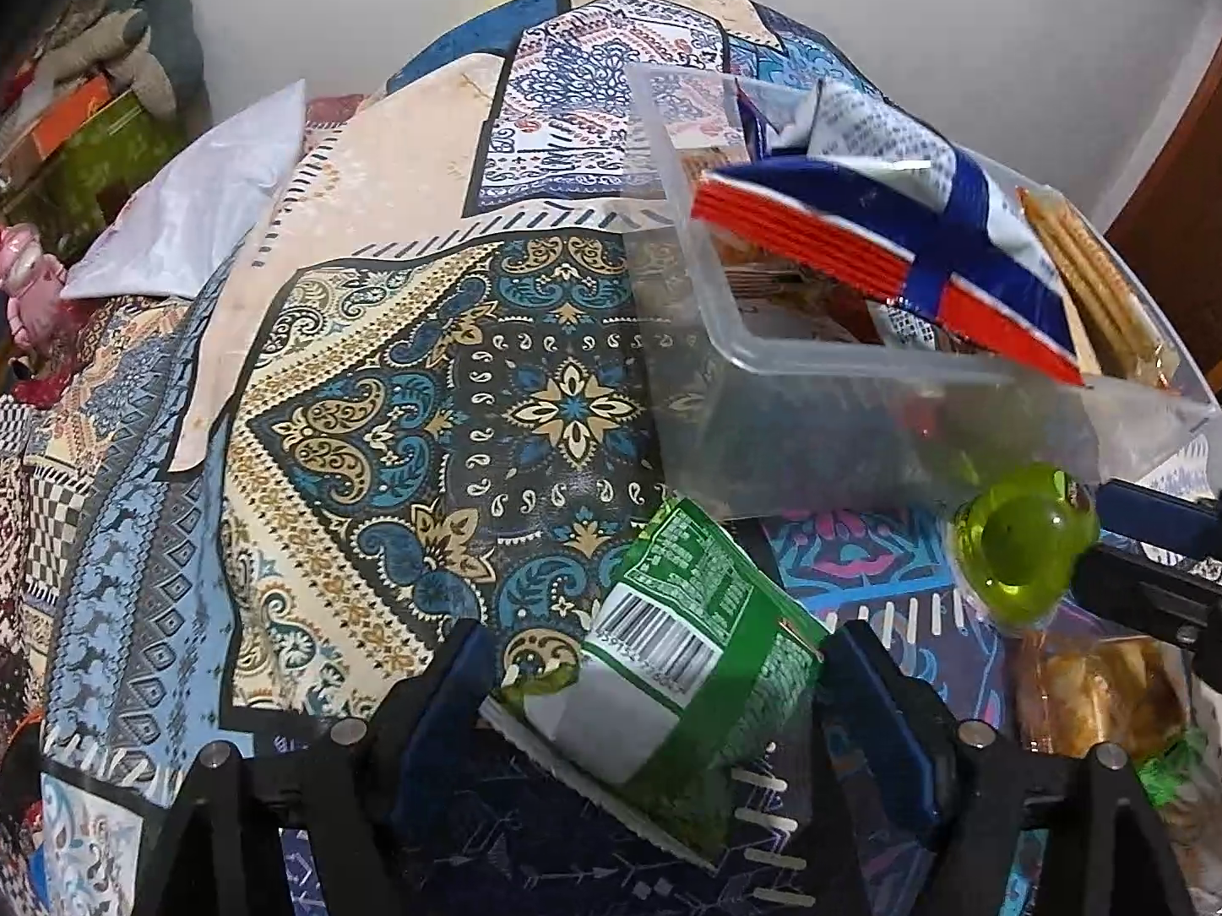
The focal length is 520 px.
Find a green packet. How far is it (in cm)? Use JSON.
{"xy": [628, 732], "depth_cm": 9.3}
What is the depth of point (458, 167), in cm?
21.6
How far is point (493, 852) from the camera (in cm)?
8.9
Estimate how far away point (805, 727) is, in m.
0.11
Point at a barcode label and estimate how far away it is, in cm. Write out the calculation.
Pixel: (656, 629)
Edges: (632, 672), (673, 614)
Size in pixels = √((673 − 632)² + (672 − 614)²) = 71 px
Real size ≈ 1.4 cm
Distance from the camera = focal length × real size ÷ size in pixels = 520 × 1.4 ÷ 71 = 10.3 cm
